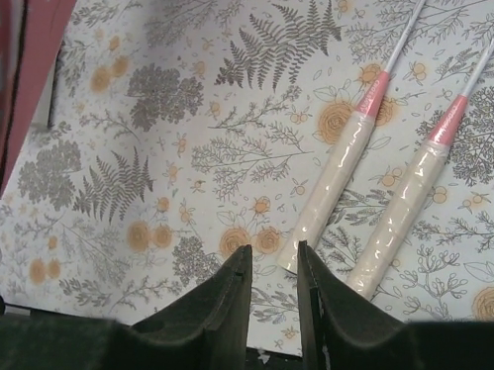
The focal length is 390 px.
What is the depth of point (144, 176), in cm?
50.1
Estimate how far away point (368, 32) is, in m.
0.381
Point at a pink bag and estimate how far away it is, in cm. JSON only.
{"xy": [14, 2], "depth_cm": 28.3}
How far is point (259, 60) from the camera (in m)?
0.435
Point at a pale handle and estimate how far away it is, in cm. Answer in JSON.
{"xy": [426, 167], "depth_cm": 32.8}
